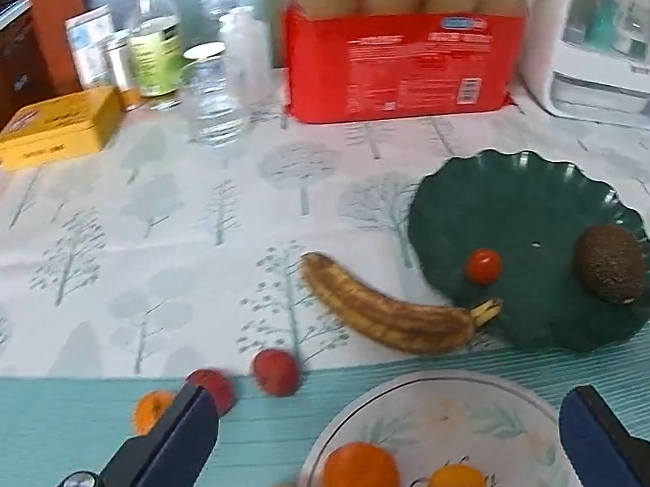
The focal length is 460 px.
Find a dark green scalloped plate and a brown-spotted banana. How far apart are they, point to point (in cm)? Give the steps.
Dark green scalloped plate: at (533, 202), depth ≈ 43.8 cm
Brown-spotted banana: at (386, 309), depth ≈ 31.7 cm
Difference across the image ≈ 17.6 cm
Depth difference = 43.8 - 31.7 = 12.1 cm
Straight-line distance = sqrt(difference across the image^2 + depth difference^2) = sqrt(17.6^2 + 12.1^2) = 21.4 cm
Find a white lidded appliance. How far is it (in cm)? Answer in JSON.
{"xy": [623, 18], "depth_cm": 46.2}
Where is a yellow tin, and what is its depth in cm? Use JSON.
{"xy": [55, 127], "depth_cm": 45.0}
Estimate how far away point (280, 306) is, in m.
0.355
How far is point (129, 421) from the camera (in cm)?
28.0
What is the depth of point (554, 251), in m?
0.397
